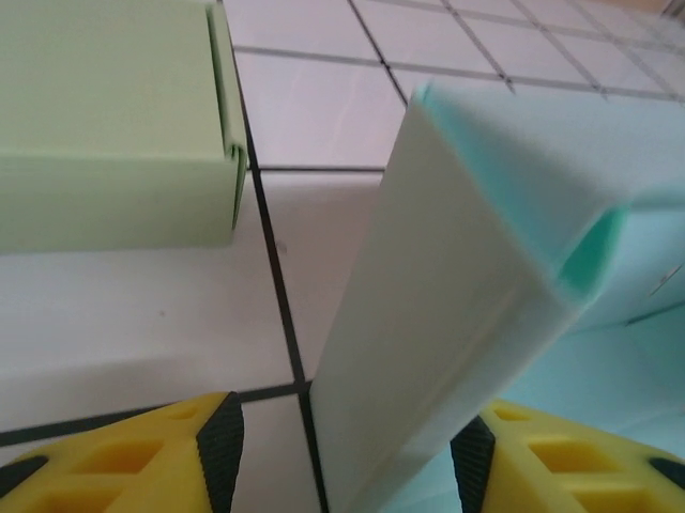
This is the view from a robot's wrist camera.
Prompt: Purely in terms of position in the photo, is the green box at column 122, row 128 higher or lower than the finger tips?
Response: In the photo, the green box at column 122, row 128 appears higher than the finger tips.

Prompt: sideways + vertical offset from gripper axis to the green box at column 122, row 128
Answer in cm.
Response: Move the gripper 6.8cm to the left and 5.1cm up.

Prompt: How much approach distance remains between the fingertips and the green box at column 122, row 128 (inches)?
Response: Still 2.5in.

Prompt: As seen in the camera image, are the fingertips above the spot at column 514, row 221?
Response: No.

